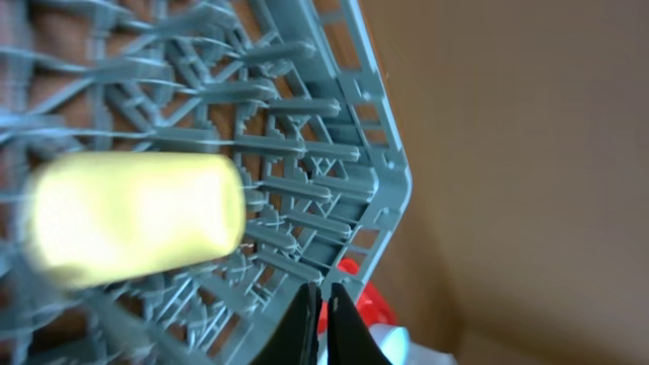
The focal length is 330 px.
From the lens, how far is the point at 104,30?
20.7 cm

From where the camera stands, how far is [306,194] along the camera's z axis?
0.285 metres

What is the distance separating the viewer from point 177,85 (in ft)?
0.789

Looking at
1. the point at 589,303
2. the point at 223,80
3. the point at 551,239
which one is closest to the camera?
the point at 223,80

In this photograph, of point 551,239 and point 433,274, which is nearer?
point 551,239

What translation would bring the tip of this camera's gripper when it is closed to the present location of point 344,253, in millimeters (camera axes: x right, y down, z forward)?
(22, 44, 270)

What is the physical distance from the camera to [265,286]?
0.351 m

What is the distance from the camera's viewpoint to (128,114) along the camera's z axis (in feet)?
0.731

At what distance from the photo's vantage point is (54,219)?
152mm

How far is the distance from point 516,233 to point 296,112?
0.531 meters

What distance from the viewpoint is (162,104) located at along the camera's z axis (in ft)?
0.785

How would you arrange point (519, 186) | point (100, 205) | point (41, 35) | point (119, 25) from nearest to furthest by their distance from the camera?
point (100, 205) < point (41, 35) < point (119, 25) < point (519, 186)

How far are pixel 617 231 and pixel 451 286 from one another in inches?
19.53

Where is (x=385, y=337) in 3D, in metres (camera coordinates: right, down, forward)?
(0.098, 0.248, 0.530)

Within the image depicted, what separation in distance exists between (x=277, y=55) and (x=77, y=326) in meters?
0.242

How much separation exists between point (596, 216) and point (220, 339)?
21.80 inches

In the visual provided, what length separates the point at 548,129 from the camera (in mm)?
428

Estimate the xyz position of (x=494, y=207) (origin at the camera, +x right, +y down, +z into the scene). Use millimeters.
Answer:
(310, 43, 600)

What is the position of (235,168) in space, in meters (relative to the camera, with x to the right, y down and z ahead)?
(-0.079, -0.013, 0.291)

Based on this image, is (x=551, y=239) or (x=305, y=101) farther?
(x=551, y=239)

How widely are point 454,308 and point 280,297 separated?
2.718 ft

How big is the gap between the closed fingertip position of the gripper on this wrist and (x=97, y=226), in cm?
11.9

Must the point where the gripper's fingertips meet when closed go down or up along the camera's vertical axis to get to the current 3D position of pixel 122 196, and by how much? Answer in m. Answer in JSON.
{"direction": "up", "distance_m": 0.028}

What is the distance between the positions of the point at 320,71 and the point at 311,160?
0.099 metres

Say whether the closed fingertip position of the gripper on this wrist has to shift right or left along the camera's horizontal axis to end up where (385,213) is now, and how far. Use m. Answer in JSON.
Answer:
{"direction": "right", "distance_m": 0.071}

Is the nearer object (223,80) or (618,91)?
(223,80)

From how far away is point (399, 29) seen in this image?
433 millimetres
